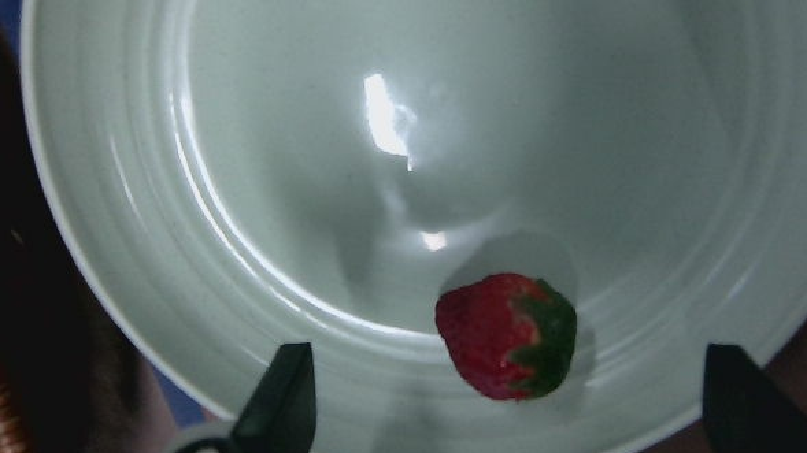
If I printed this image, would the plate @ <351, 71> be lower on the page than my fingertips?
No.
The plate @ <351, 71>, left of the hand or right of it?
Left.
